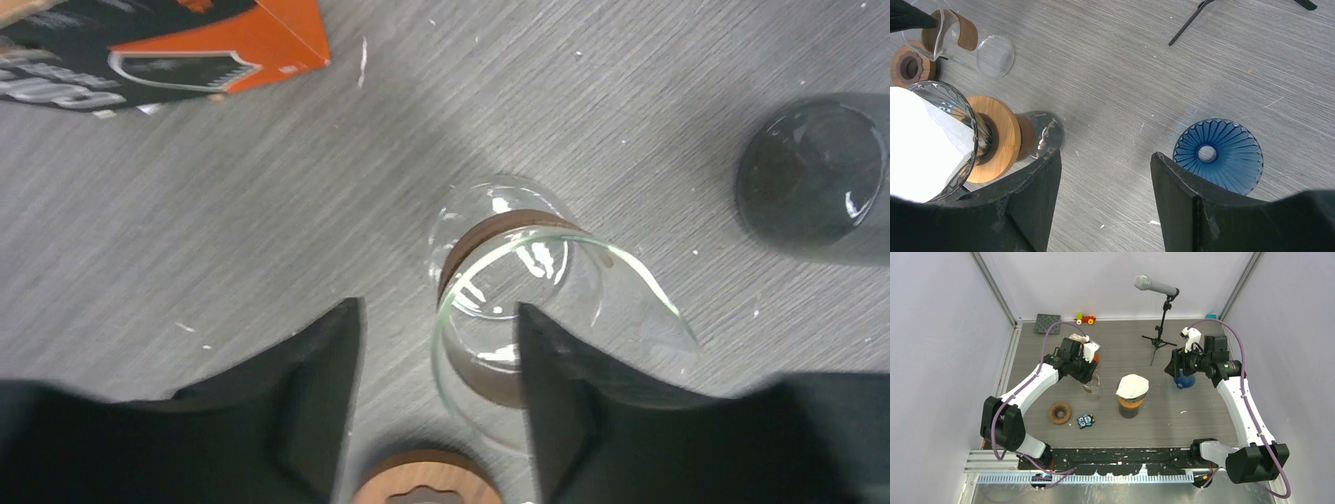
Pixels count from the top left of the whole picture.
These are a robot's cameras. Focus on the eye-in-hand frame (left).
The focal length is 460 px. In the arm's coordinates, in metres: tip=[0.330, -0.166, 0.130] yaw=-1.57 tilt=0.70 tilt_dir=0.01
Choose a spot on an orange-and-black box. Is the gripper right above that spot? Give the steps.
Orange-and-black box: pixel (157, 47)
Going straight down, the gripper lands at: (442, 251)
Offset right in the image ≈ -0.100 m
Offset up in the image ≈ 0.088 m
Image right, in the arm's axes = (cos(yaw), sin(yaw)) = (cos(-1.57), sin(-1.57)) = (0.001, -1.000)
Image up, in the arm's axes = (-sin(yaw), cos(yaw)) = (1.000, 0.001)
Move = offset right * image right + offset up * image up = -0.100 * (0.001, -1.000) + 0.088 * (1.000, 0.001) = (0.088, 0.100) m
Target = tip + move = (0.330, -0.166) + (0.088, 0.100) = (0.418, -0.066) m
Length of the move = sqrt(0.088^2 + 0.100^2) = 0.133 m
Lined up (within 0.02 m)? 0.133 >= 0.02, so no
